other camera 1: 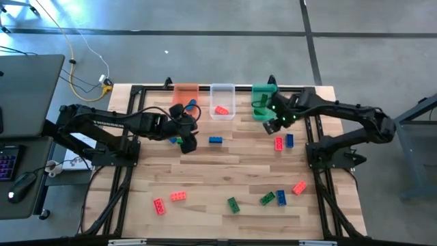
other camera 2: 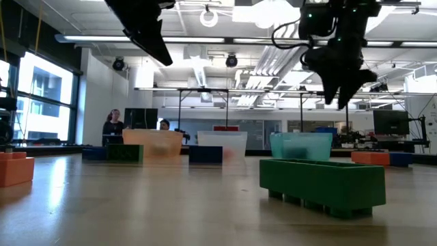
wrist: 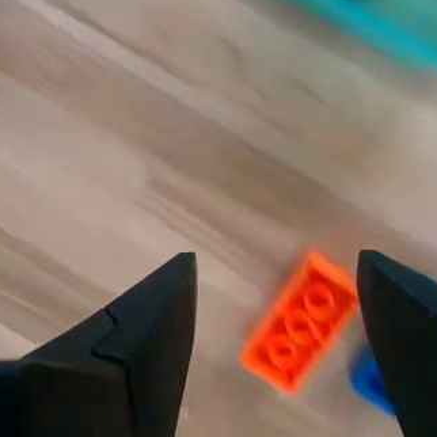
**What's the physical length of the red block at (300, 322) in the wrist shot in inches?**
2.7

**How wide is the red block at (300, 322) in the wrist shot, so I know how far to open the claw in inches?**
1.4

